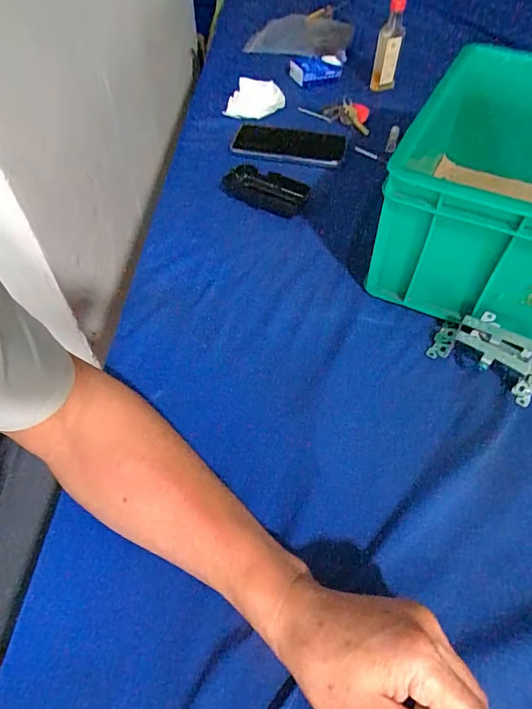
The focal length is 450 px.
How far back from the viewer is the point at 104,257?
100.0cm

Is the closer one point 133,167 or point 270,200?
point 270,200

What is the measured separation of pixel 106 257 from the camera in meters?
1.004

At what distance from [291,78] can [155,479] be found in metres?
0.752

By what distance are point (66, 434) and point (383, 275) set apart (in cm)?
34.2

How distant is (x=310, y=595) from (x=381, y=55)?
0.804 metres

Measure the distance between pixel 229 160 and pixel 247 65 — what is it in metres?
0.324

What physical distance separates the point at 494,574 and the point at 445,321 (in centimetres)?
25.0

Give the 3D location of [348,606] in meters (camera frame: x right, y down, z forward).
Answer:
(0.050, 0.153, 0.266)

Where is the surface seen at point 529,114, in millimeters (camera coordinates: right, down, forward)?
(301, -271, 545)

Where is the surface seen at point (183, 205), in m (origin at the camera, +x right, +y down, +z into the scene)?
(-0.107, -0.191, 0.605)

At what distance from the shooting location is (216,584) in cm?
29.1

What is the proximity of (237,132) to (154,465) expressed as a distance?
59.0cm

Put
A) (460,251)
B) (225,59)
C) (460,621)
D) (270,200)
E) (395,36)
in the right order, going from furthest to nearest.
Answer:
(225,59), (395,36), (270,200), (460,251), (460,621)

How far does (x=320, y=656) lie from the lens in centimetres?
24.3

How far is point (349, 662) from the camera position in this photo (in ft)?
0.770

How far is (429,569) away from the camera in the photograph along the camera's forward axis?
1.084 feet

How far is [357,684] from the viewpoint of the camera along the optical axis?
0.755ft

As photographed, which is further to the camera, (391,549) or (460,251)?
(460,251)

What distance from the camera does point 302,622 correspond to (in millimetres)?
259

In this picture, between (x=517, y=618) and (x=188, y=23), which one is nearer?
(x=517, y=618)

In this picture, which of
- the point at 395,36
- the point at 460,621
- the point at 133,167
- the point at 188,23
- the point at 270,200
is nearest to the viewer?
the point at 460,621

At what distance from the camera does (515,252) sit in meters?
0.401
